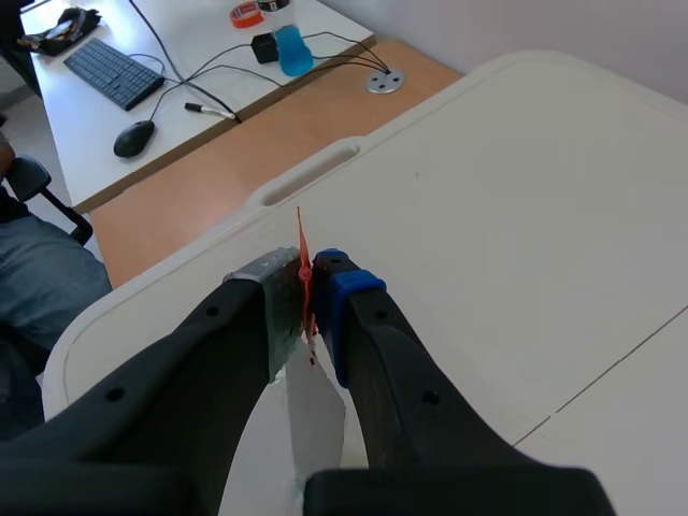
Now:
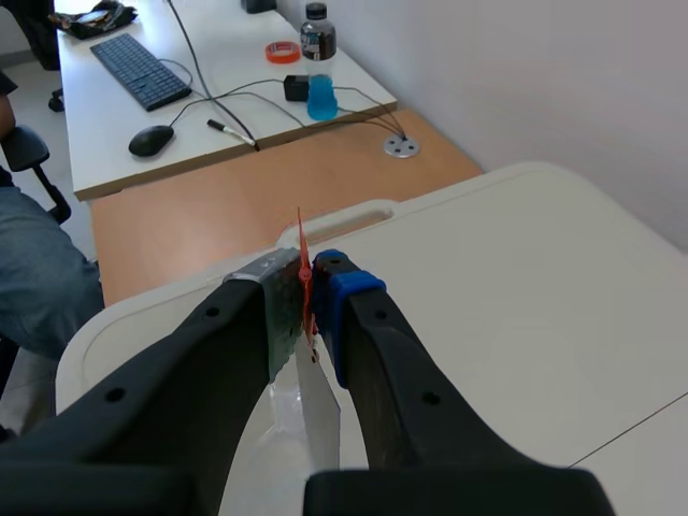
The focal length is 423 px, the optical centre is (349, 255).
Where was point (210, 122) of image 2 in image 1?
[187, 105]
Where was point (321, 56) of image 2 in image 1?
[279, 5]
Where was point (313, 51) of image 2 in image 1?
[267, 1]
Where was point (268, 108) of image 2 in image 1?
[241, 76]
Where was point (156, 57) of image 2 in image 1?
[125, 54]
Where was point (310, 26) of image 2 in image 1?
out of view
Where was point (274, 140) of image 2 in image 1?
[254, 108]
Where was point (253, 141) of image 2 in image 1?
[232, 114]
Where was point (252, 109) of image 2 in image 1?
[226, 81]
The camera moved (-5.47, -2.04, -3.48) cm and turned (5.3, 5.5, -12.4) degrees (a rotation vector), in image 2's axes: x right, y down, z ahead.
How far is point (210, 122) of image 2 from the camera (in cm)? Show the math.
Match in image 1: (187, 105)
Lens distortion: small
Corrected for the turn = (187, 105) rotated by (-5.3, -5.5, 12.4) degrees = (178, 107)
Disparity in x = 178 − 210 = -32 px
Pixels from centre = 178 − 349 = -171 px
Depth = (focal length × move right − pixels from centre × move ahead) / disparity = (423 × (-5.47) − (-171) × (-3.48)) / (-32) = (-2313.81 − 595.08) / (-32) = -2908.89 / (-32) = 90.9 cm
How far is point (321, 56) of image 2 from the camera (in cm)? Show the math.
Match in image 1: (279, 5)
Lens distortion: small
Corrected for the turn = (279, 5) rotated by (-5.3, -5.5, 12.4) degrees = (291, 39)
Disparity in x = 291 − 321 = -30 px
Pixels from centre = 291 − 349 = -58 px
Depth = (focal length × move right − pixels from centre × move ahead) / disparity = (423 × (-5.47) − (-58) × (-3.48)) / (-30) = (-2313.81 − 201.84) / (-30) = -2515.65 / (-30) = 83.9 cm
